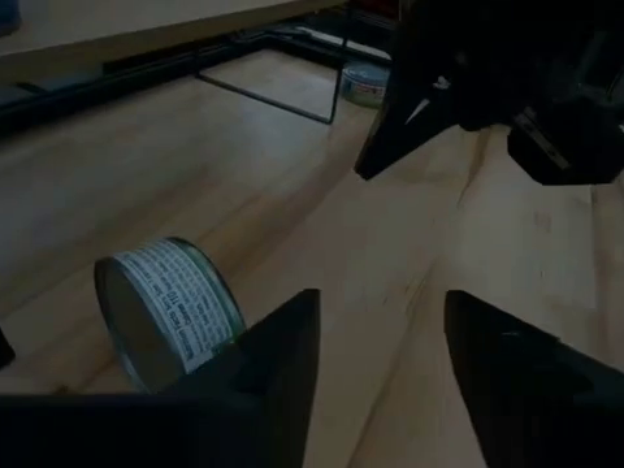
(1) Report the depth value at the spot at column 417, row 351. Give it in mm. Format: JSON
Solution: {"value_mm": 265}
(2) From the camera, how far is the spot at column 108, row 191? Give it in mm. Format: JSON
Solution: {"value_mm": 353}
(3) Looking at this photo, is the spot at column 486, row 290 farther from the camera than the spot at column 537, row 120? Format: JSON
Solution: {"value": true}
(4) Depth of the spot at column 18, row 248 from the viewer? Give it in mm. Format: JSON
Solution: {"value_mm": 293}
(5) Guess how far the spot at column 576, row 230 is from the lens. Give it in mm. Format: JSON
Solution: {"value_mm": 403}
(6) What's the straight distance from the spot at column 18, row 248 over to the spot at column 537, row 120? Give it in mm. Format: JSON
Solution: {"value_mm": 327}
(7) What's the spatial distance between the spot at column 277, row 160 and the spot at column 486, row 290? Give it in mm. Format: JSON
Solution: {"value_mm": 236}
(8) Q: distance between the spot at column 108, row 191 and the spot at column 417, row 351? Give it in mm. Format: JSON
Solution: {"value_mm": 271}
